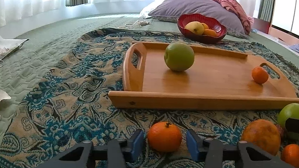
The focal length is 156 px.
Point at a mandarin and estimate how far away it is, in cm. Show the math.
Position in the image: (164, 136)
Edge pixels: (146, 136), (181, 136)
Span in pixels = 181 - 146 = 35 px
Real span ≈ 3.5 cm
Depth = focal length × real span / span in pixels = 156 × 3.5 / 35 = 15.6 cm
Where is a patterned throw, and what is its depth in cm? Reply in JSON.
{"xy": [69, 92], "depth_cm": 22.9}
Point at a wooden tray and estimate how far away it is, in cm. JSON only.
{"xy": [208, 101], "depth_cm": 20.9}
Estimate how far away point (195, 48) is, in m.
0.417
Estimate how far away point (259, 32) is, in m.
1.379
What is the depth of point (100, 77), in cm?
27.5
